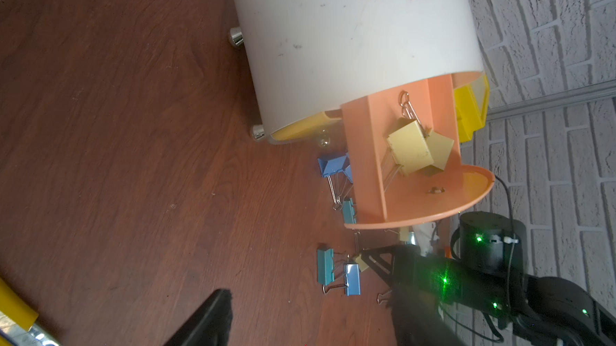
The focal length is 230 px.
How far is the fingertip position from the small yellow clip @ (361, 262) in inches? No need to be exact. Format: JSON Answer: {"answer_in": 15}
